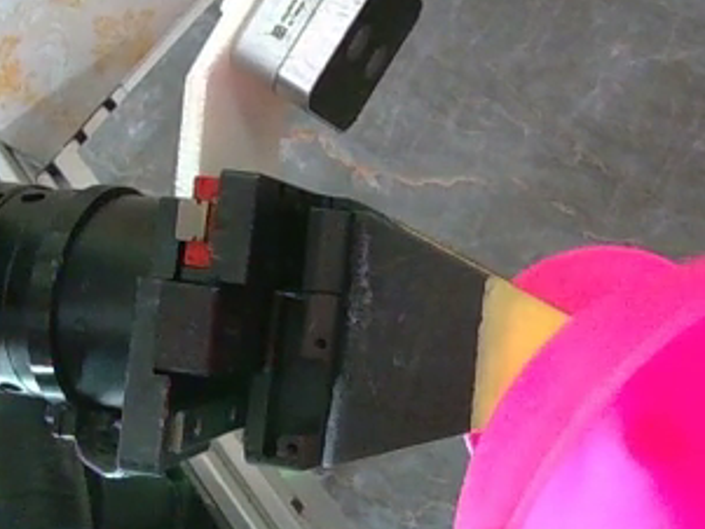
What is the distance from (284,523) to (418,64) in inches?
9.87

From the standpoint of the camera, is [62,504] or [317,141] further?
[317,141]

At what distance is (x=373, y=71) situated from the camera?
239mm

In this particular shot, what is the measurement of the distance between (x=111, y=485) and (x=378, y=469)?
12.0cm

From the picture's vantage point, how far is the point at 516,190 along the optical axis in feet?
1.46

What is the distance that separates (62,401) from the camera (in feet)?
0.79

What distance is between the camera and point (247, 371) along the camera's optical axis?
213 millimetres

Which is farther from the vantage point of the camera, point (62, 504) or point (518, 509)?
point (62, 504)

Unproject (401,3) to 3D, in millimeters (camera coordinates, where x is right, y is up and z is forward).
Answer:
(13, 65, 230)

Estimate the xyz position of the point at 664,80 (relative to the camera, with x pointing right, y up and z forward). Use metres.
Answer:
(0.149, 0.088, 0.425)

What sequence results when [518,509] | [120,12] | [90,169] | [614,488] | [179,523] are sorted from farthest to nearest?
1. [120,12]
2. [90,169]
3. [179,523]
4. [614,488]
5. [518,509]

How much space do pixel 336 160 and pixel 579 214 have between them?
14.7 cm

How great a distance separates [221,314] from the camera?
0.20 metres

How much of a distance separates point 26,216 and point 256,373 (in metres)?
0.07

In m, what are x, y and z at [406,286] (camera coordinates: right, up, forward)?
(0.013, -0.005, 0.210)

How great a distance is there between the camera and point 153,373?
0.20 metres

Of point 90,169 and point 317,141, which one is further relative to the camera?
point 90,169

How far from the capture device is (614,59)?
1.451 feet

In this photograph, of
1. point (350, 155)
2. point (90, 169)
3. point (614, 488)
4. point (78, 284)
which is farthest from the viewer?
point (90, 169)

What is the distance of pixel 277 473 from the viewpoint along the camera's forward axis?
0.46 m

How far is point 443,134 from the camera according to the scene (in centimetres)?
47.9

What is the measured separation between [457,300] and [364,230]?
0.03 m

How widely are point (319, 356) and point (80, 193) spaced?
0.08 meters
